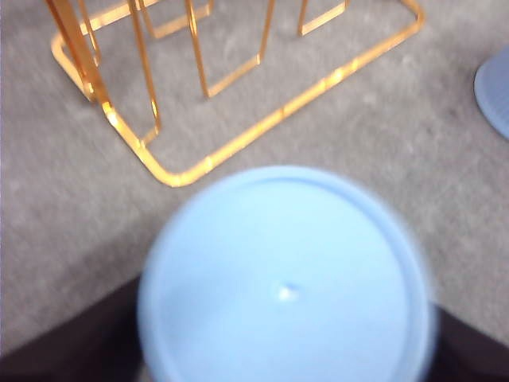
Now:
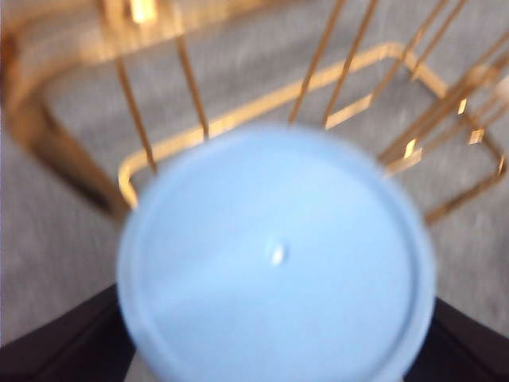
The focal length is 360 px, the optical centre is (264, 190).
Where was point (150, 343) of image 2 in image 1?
moved
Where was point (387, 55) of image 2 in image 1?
out of view
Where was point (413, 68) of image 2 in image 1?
out of view
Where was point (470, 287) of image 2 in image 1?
[403, 111]
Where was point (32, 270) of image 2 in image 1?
out of view
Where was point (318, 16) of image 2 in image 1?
out of view
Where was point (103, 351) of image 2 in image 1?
on the gripper
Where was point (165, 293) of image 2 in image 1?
moved
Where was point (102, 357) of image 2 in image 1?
on the gripper
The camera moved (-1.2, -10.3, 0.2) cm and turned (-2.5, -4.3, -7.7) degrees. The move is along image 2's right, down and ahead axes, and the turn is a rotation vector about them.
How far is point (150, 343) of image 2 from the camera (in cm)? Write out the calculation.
In image 1: it moved, so can't triangulate
Estimated depth ≈ 6.3 cm
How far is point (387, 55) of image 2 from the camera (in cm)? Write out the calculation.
In image 1: out of view, so can't triangulate
Estimated depth ≈ 27.7 cm
